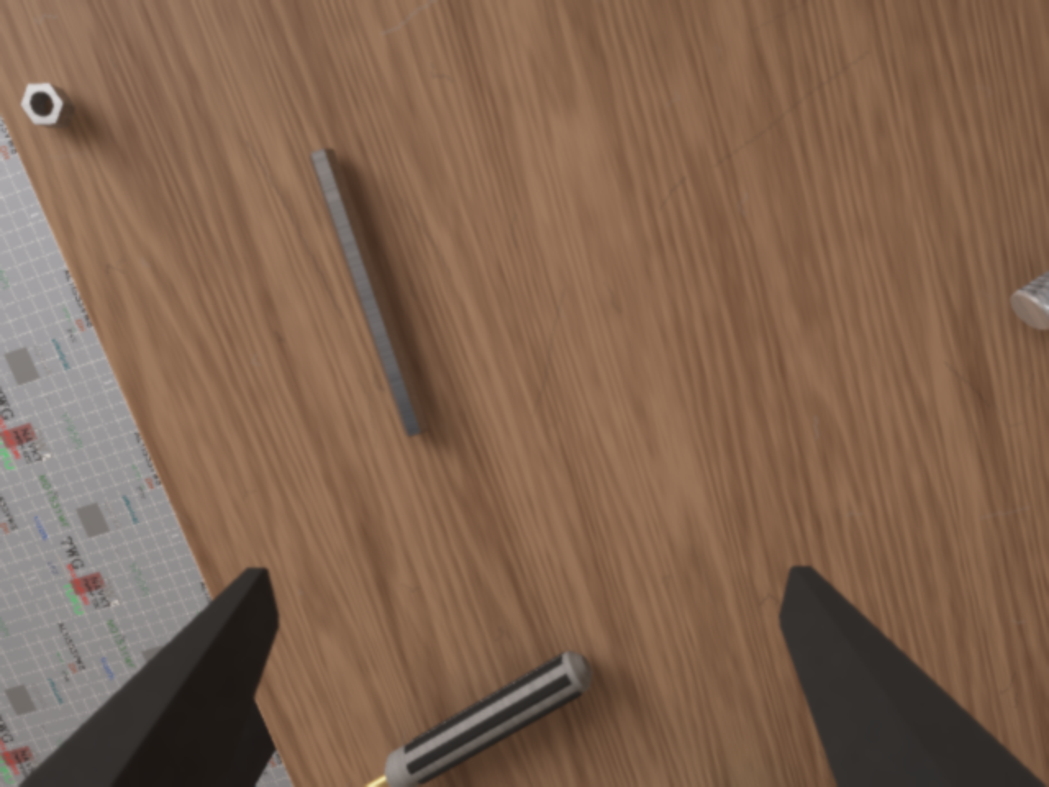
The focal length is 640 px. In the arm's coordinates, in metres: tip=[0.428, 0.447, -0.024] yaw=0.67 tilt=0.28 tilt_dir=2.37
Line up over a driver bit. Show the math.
Driver bit: at (367, 291)
Where the gripper would land: (535, 485)
Error right in the picture ~ -0.044 m
Error up in the picture ~ 0.057 m
Picture right, in the arm's axes = (cos(yaw), sin(yaw)) = (cos(0.67), sin(0.67)) = (0.784, 0.621)
Picture up, in the arm's axes = (-sin(yaw), cos(yaw)) = (-0.621, 0.784)
Move = error right * picture right + error up * picture up = -0.044 * (0.784, 0.621) + 0.057 * (-0.621, 0.784) = (-0.070, 0.017) m
New position = tip + move = (0.428, 0.447) + (-0.070, 0.017) = (0.358, 0.464) m
Distance to move = sqrt((-0.070)**2 + 0.017**2) = 0.072 m
Lined up to begin with (within 0.02 m)? 0.072 >= 0.02, so no
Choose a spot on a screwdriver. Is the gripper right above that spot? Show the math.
Screwdriver: at (487, 722)
Where the gripper would land: (535, 485)
Error right in the picture ~ -0.013 m
Error up in the picture ~ -0.068 m
Picture right, in the arm's axes = (cos(yaw), sin(yaw)) = (cos(0.67), sin(0.67)) = (0.784, 0.621)
Picture up, in the arm's axes = (-sin(yaw), cos(yaw)) = (-0.621, 0.784)
Move = error right * picture right + error up * picture up = -0.013 * (0.784, 0.621) + (-0.068) * (-0.621, 0.784) = (0.032, -0.061) m
New position = tip + move = (0.428, 0.447) + (0.032, -0.061) = (0.460, 0.386) m
Distance to move = sqrt(0.032**2 + (-0.061)**2) = 0.069 m
Lined up (within 0.02 m)? 0.069 >= 0.02, so no
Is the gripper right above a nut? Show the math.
Nut: at (38, 102)
Where the gripper would land: (535, 485)
Error right in the picture ~ -0.131 m
Error up in the picture ~ 0.105 m
Picture right, in the arm's axes = (cos(yaw), sin(yaw)) = (cos(0.67), sin(0.67)) = (0.784, 0.621)
Picture up, in the arm's axes = (-sin(yaw), cos(yaw)) = (-0.621, 0.784)
Move = error right * picture right + error up * picture up = -0.131 * (0.784, 0.621) + 0.105 * (-0.621, 0.784) = (-0.168, 0.001) m
New position = tip + move = (0.428, 0.447) + (-0.168, 0.001) = (0.260, 0.448) m
Distance to move = sqrt((-0.168)**2 + 0.001**2) = 0.168 m
Lined up (within 0.02 m)? 0.168 >= 0.02, so no
